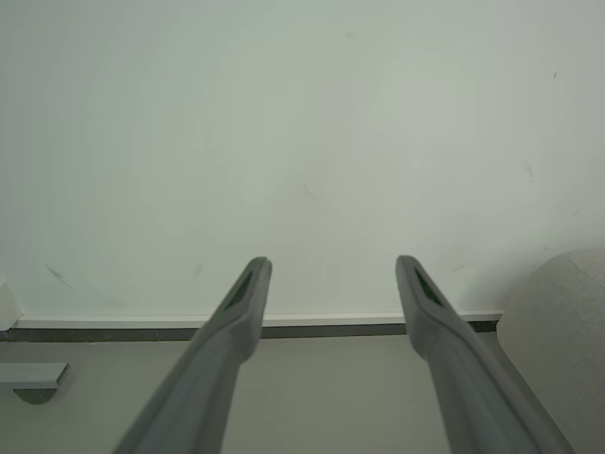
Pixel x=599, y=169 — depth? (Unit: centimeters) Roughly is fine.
It's roughly 57 centimeters from the lens.
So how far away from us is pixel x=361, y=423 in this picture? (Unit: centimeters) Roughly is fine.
Somewhere near 55 centimeters.
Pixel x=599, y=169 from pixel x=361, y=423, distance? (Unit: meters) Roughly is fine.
Estimated: 0.70 meters.
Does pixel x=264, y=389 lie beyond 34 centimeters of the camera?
Yep
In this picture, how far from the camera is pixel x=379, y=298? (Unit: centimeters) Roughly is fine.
Roughly 69 centimeters from the viewpoint.
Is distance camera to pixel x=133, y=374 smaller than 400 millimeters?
Nope
